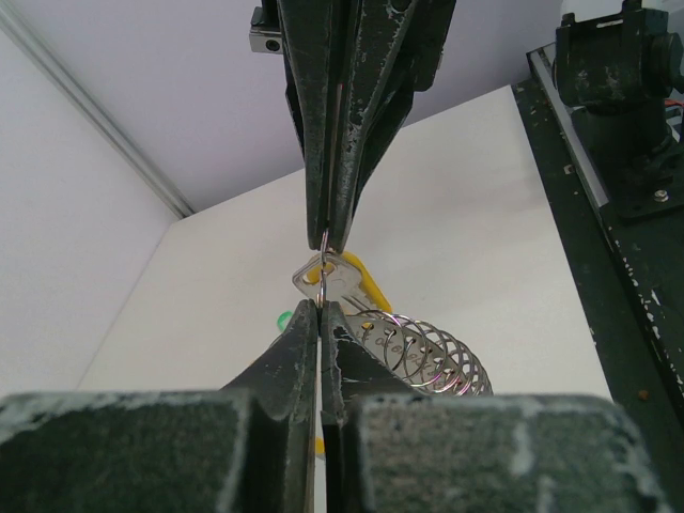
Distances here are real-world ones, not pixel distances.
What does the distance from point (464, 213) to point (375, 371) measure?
1.551 feet

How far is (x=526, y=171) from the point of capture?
1.763 feet

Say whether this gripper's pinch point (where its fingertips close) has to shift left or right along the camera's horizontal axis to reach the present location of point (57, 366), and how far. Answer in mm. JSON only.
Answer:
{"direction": "left", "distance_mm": 418}

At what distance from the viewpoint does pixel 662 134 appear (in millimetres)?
427

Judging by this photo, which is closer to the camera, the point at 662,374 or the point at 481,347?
the point at 662,374

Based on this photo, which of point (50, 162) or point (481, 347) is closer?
point (481, 347)

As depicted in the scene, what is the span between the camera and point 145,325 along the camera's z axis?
0.717 metres

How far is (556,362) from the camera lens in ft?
1.191

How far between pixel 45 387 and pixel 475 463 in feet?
2.541

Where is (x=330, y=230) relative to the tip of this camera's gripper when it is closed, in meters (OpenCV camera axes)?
(0.003, -0.027, 0.006)

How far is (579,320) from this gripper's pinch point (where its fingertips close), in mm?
306

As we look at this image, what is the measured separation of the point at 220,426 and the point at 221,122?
876 millimetres

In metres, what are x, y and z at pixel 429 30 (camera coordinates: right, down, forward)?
(0.032, -0.082, 0.169)

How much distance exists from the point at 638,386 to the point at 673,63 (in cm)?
25.8

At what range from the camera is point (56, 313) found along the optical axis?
2.259 feet

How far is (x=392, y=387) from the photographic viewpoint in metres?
0.081

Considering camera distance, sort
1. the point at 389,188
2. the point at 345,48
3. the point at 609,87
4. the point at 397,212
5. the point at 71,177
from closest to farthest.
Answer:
the point at 345,48
the point at 609,87
the point at 397,212
the point at 389,188
the point at 71,177

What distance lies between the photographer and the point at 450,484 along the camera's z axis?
3.0 cm

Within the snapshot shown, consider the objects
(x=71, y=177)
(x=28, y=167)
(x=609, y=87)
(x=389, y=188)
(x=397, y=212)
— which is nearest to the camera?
(x=609, y=87)

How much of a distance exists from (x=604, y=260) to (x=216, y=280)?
1.690 feet

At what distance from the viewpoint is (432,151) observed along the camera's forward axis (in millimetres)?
662

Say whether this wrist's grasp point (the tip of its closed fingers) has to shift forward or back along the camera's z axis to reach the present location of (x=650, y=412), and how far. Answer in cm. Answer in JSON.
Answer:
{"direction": "forward", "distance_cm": 16.5}

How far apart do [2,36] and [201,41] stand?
0.321 metres

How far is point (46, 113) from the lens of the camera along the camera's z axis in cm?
76.1

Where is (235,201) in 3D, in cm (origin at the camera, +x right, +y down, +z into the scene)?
(-20.3, -10.5, 87.1)

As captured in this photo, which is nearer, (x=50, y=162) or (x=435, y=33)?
(x=435, y=33)

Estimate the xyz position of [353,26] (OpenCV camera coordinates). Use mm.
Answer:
(3, -68, 136)
